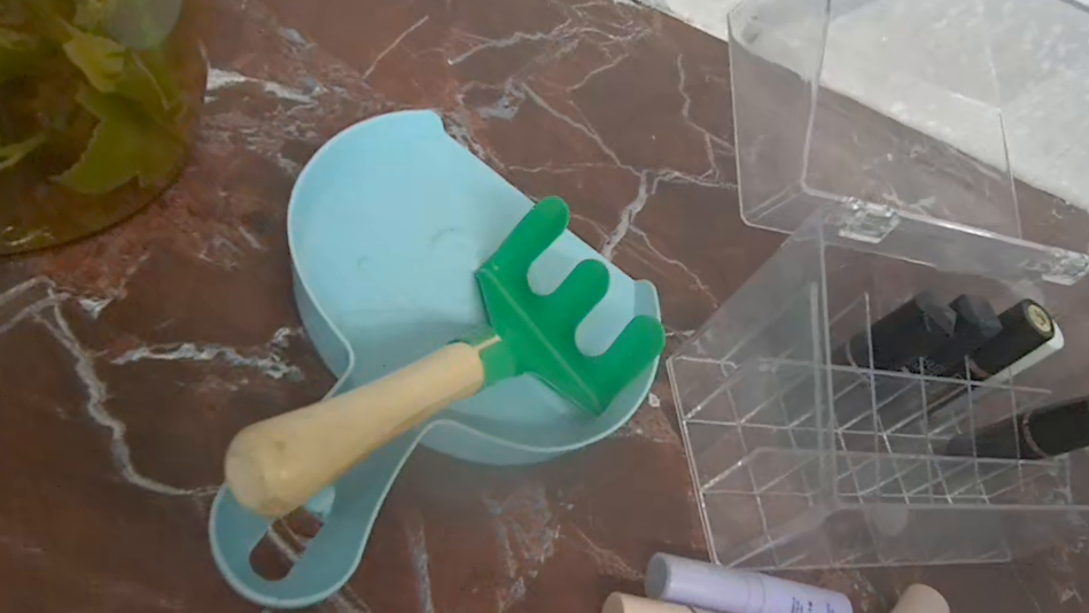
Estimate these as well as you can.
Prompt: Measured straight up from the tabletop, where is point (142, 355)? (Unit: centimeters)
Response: 0.0cm

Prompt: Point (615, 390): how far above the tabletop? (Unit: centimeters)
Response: 1.6cm

